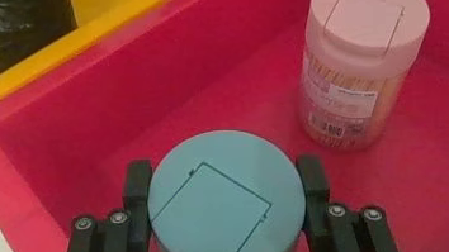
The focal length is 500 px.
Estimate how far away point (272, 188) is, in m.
0.147
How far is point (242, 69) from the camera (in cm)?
29.3
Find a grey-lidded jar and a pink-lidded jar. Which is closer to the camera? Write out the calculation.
Grey-lidded jar: at (223, 203), depth ~ 14.4 cm
Pink-lidded jar: at (360, 55), depth ~ 20.0 cm
Comparison: 14.4 < 20.0
Answer: grey-lidded jar
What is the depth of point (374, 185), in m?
0.243
